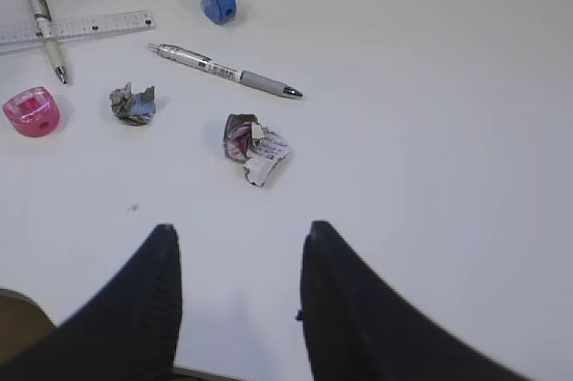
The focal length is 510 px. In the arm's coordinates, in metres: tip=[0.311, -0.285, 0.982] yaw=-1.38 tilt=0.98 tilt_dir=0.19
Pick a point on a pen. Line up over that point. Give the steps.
Pen: at (177, 54)
Where the gripper would land: (233, 364)
Error right in the picture ≈ -0.048 m
Error up in the picture ≈ 0.259 m
Picture right, in the arm's axes = (cos(yaw), sin(yaw)) = (cos(-1.38), sin(-1.38)) = (0.190, -0.982)
Picture up, in the arm's axes = (-sin(yaw), cos(yaw)) = (0.982, 0.190)
Move = error right · picture right + error up · picture up = -0.048 · (0.190, -0.982) + 0.259 · (0.982, 0.190) = (0.245, 0.096) m
Goal = tip + move = (0.311, -0.285) + (0.245, 0.096) = (0.556, -0.189) m
Length of the move = √(0.245² + 0.096²) = 0.263 m
Already lined up (within 0.02 m)? 0.263 ≥ 0.02, so no
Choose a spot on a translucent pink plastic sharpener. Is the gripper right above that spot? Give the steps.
Translucent pink plastic sharpener: at (32, 113)
Where the gripper would land: (233, 364)
Error right in the picture ≈ -0.157 m
Error up in the picture ≈ 0.184 m
Picture right, in the arm's axes = (cos(yaw), sin(yaw)) = (cos(-1.38), sin(-1.38)) = (0.190, -0.982)
Picture up, in the arm's axes = (-sin(yaw), cos(yaw)) = (0.982, 0.190)
Move = error right · picture right + error up · picture up = -0.157 · (0.190, -0.982) + 0.184 · (0.982, 0.190) = (0.151, 0.189) m
Goal = tip + move = (0.311, -0.285) + (0.151, 0.189) = (0.462, -0.096) m
Length of the move = √(0.151² + 0.189²) = 0.242 m
Lined up (within 0.02 m)? 0.242 ≥ 0.02, so no
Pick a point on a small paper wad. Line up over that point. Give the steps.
Small paper wad: at (252, 144)
Where the gripper would land: (233, 364)
Error right in the picture ≈ 0.015 m
Error up in the picture ≈ 0.154 m
Picture right, in the arm's axes = (cos(yaw), sin(yaw)) = (cos(-1.38), sin(-1.38)) = (0.190, -0.982)
Picture up, in the arm's axes = (-sin(yaw), cos(yaw)) = (0.982, 0.190)
Move = error right · picture right + error up · picture up = 0.015 · (0.190, -0.982) + 0.154 · (0.982, 0.190) = (0.154, 0.015) m
Goal = tip + move = (0.311, -0.285) + (0.154, 0.015) = (0.465, -0.270) m
Length of the move = √(0.154² + 0.015²) = 0.155 m
Already lined up (within 0.02 m)? 0.155 ≥ 0.02, so no
